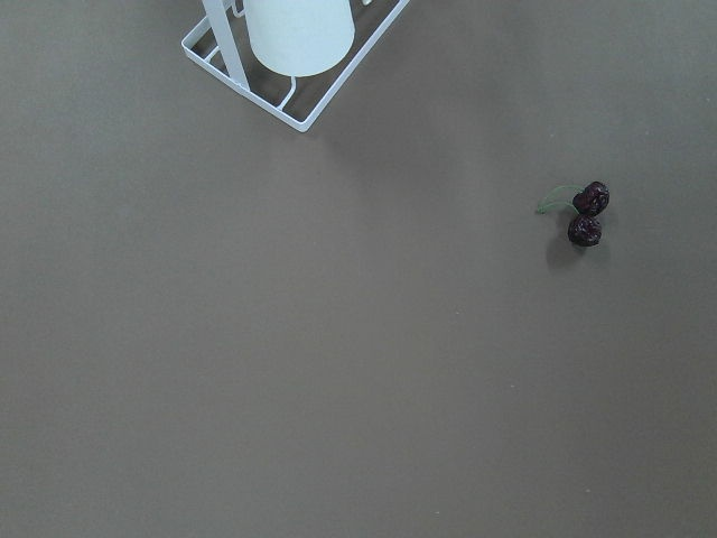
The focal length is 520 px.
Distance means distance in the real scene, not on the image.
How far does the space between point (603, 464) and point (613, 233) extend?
183mm

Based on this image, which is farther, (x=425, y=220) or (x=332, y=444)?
(x=425, y=220)

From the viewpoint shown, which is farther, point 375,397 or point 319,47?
point 375,397

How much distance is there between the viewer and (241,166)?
43.9 cm

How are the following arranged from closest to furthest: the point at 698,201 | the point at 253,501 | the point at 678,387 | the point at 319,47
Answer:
the point at 319,47 < the point at 253,501 < the point at 678,387 < the point at 698,201

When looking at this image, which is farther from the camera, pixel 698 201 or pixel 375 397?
pixel 698 201

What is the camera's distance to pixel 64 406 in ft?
1.28

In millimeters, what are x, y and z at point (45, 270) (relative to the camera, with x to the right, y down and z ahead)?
(-251, -1, 416)

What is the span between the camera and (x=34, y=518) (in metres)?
0.37

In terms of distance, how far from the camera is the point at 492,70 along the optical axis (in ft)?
1.52

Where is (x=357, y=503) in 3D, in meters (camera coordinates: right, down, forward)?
(-0.001, 0.168, 0.379)

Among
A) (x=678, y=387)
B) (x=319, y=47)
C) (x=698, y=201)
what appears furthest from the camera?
(x=698, y=201)

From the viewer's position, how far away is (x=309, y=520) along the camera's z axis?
0.38 m

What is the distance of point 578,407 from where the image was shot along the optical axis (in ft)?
1.30

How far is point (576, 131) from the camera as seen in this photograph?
0.45 m

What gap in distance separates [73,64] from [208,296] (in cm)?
24.8

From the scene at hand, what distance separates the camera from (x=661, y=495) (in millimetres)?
384

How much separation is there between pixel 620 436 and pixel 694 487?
0.209 ft

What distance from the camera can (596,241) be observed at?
0.41 metres

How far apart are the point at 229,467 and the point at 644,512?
1.007 feet

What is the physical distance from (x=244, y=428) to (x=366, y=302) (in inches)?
5.24

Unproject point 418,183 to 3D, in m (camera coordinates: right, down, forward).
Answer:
(0.050, -0.075, 0.438)

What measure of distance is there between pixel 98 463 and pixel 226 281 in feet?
0.53
